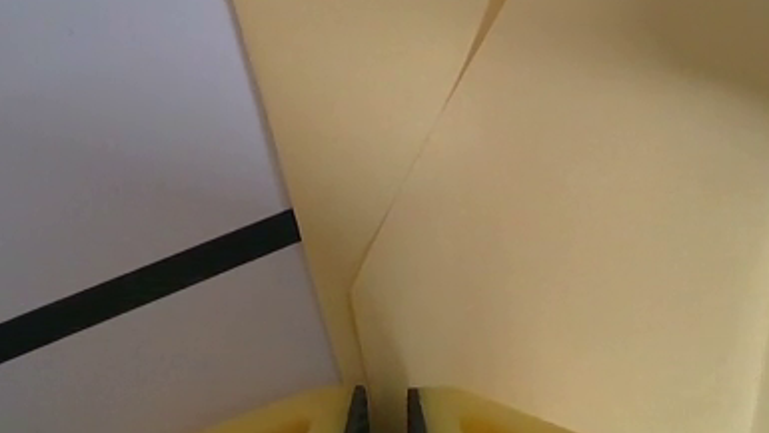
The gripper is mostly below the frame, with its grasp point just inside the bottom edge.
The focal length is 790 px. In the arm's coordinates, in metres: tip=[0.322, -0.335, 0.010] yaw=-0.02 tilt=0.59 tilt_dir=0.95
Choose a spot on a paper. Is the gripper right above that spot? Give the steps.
Paper: pixel (598, 90)
Where the gripper would land: (385, 420)
Error right in the image ≈ 0.028 m
Error up in the image ≈ 0.040 m
Image right, in the arm's axes = (cos(yaw), sin(yaw)) = (cos(-0.02), sin(-0.02)) = (1.000, -0.020)
Image up, in the arm's axes = (-sin(yaw), cos(yaw)) = (0.020, 1.000)
Move = error right × image right + error up × image up = 0.028 × (1.000, -0.020) + 0.040 × (0.020, 1.000) = (0.029, 0.039) m
Target = tip + move = (0.322, -0.335) + (0.029, 0.039) = (0.351, -0.296) m
Length of the move = √(0.029² + 0.039²) = 0.049 m
Lined up (within 0.02 m)? 0.049 ≥ 0.02, so no
